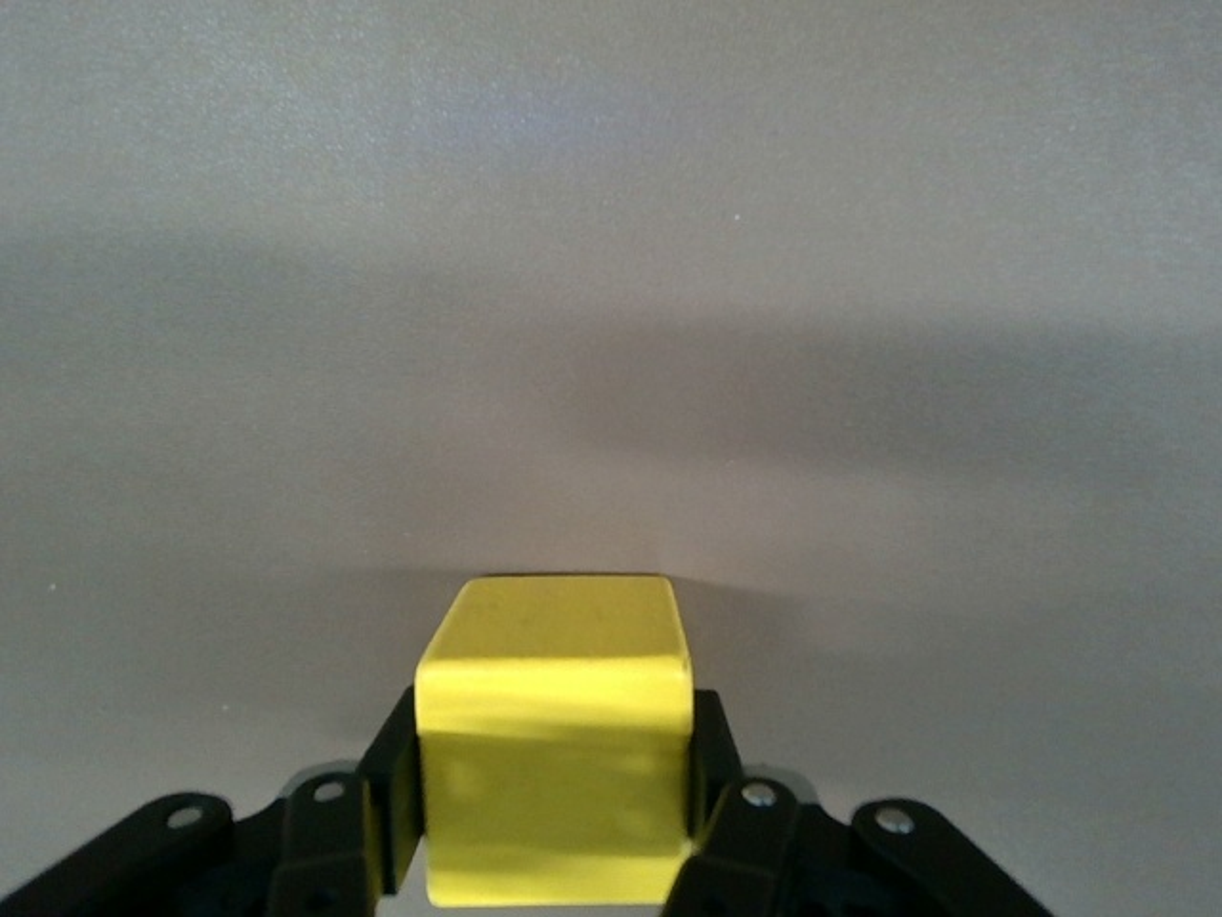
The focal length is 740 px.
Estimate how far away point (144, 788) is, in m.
0.205
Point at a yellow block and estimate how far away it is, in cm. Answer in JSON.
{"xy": [554, 679], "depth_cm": 13.7}
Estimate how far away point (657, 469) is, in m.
0.169
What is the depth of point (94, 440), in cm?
17.4
